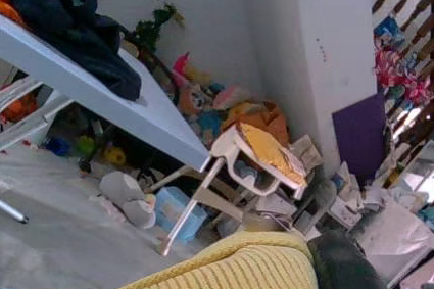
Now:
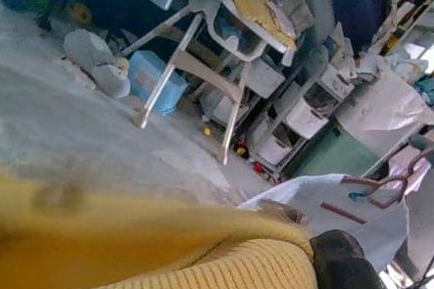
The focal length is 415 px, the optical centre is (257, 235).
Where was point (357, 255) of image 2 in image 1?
on the gripper
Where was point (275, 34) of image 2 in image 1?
[288, 173]
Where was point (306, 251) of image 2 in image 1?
on the gripper
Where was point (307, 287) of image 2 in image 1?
on the gripper
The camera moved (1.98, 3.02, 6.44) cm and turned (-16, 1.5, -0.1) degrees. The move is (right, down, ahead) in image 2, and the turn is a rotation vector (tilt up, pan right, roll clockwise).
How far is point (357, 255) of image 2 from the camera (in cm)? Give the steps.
Same point in image 1: it moves with the camera, so can't triangulate
Depth by eye ≈ 7.8 cm
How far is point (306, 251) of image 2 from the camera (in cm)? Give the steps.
Same point in image 1: it moves with the camera, so can't triangulate
Depth by eye ≈ 7.8 cm
